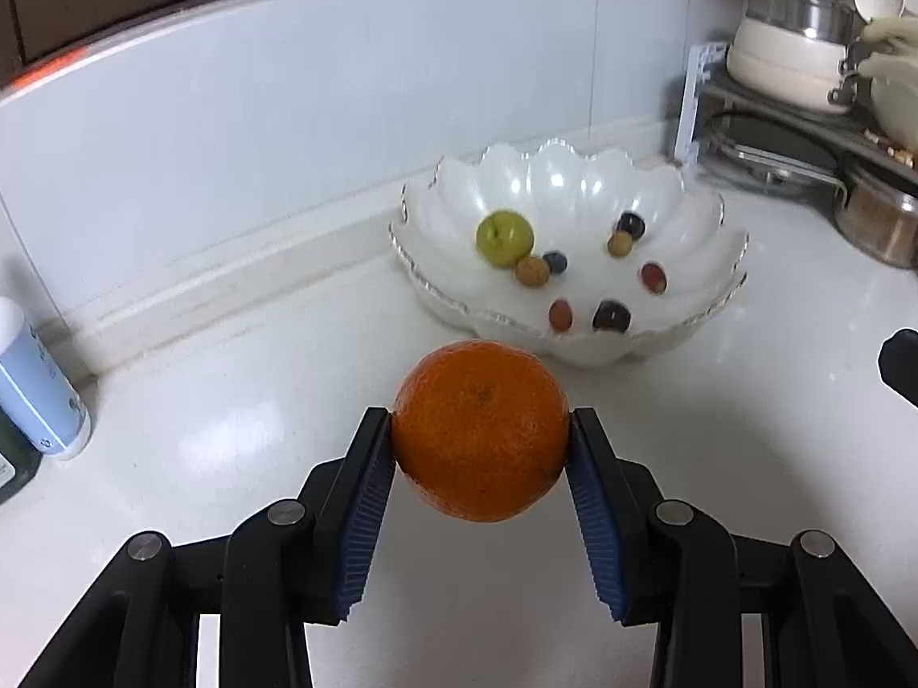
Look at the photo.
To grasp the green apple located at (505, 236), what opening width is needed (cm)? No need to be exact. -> The true width of the green apple located at (505, 236) is 5 cm.
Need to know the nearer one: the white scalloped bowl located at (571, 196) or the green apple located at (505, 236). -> Between the green apple located at (505, 236) and the white scalloped bowl located at (571, 196), the nearer to the camera turns out to be the green apple.
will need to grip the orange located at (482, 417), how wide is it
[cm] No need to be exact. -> Edge to edge, the orange located at (482, 417) spans 4 cm.
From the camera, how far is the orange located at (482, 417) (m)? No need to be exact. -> The depth of the orange located at (482, 417) is 0.10 m.
